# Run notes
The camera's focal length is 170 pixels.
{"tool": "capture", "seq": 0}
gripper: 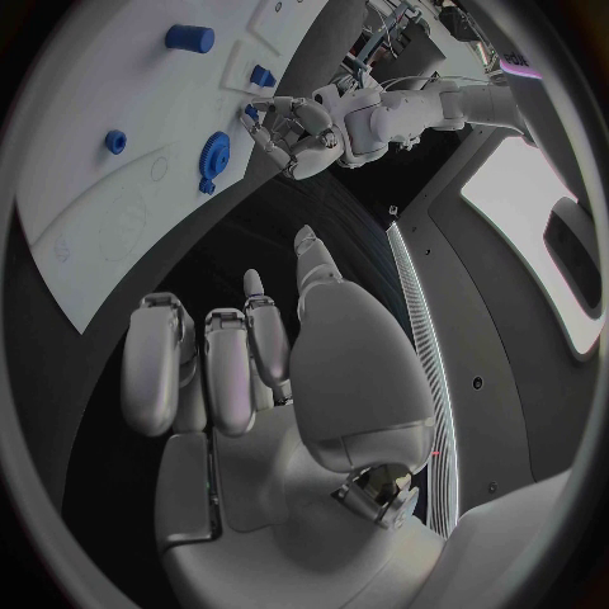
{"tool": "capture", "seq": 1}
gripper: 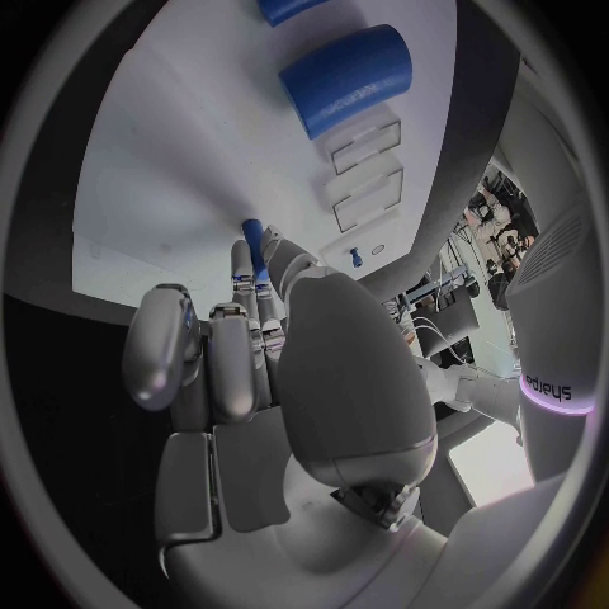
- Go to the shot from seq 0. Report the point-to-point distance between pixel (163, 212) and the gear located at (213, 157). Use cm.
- ~8.3 centimeters.
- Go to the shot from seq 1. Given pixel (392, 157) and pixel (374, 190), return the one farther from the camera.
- Pixel (374, 190).
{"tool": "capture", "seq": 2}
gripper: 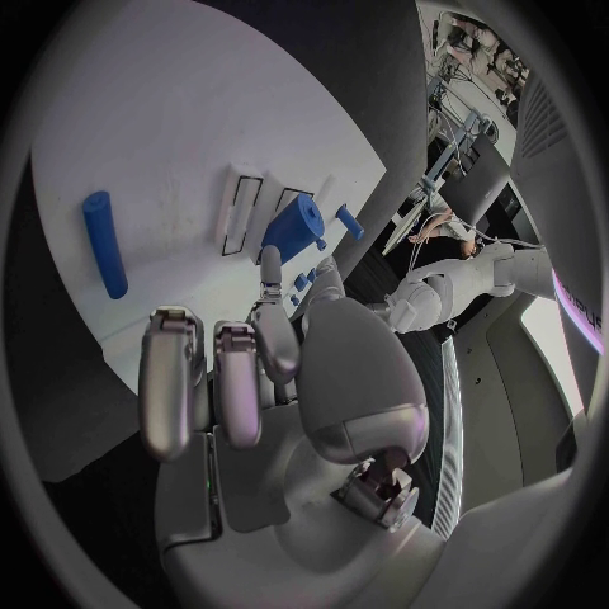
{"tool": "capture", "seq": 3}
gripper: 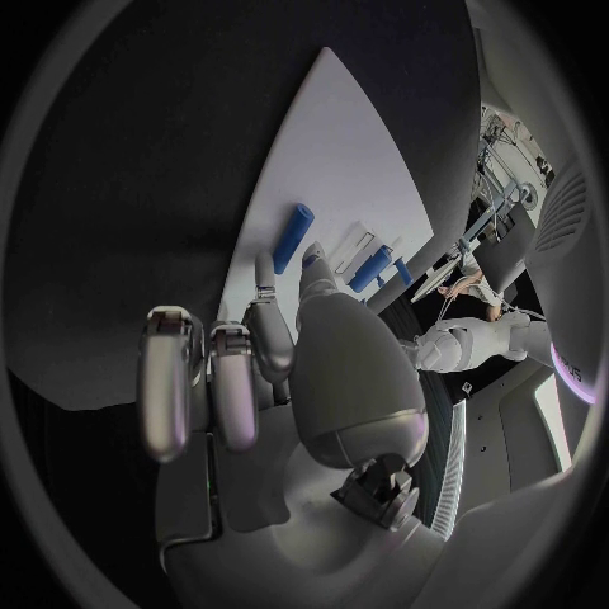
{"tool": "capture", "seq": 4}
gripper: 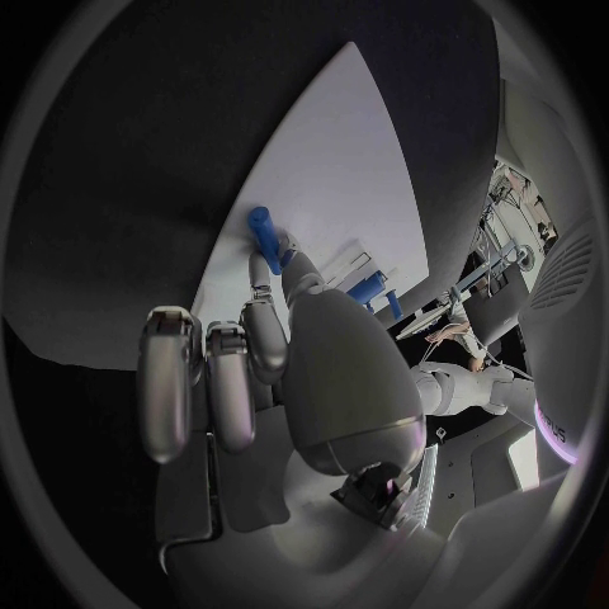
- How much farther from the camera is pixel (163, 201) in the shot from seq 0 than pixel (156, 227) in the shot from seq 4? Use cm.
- 5.5 centimeters.
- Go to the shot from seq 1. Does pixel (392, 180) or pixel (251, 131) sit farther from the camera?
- Pixel (392, 180).
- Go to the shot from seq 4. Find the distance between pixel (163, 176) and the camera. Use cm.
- ~6.9 centimeters.
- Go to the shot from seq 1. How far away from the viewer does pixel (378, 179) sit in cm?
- ~11.9 centimeters.
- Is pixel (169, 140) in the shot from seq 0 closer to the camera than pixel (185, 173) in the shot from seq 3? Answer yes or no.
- No.
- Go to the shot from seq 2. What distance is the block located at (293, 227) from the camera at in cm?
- ~12.1 centimeters.
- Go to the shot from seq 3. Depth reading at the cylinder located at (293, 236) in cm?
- ~11.9 centimeters.
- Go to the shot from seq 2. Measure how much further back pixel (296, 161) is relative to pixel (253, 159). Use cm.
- ~2.6 centimeters.
